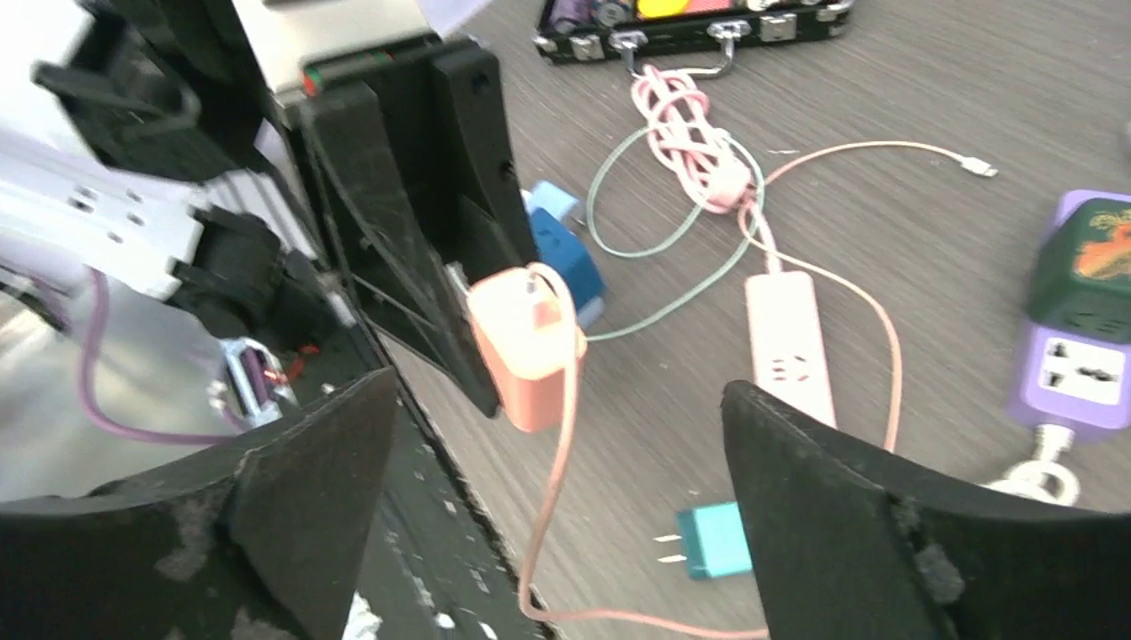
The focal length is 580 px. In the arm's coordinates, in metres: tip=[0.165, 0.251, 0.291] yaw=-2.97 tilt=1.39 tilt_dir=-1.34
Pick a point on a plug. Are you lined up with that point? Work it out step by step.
Plug: pixel (520, 330)
Spot straight below the gripper: (685, 534)
Error right in the picture ~ -0.020 m
Error up in the picture ~ 0.031 m
Picture right, in the arm's axes = (cos(yaw), sin(yaw)) = (cos(-2.97), sin(-2.97)) = (-0.985, -0.171)
Picture up, in the arm's axes = (-sin(yaw), cos(yaw)) = (0.171, -0.985)
Move = error right * picture right + error up * picture up = -0.020 * (-0.985, -0.171) + 0.031 * (0.171, -0.985) = (0.025, -0.027) m
New position = tip + move = (0.165, 0.251) + (0.025, -0.027) = (0.190, 0.224) m
Distance to move = sqrt(0.025**2 + (-0.027)**2) = 0.037 m
Lined up (within 0.02 m)? 0.037 >= 0.02, so no
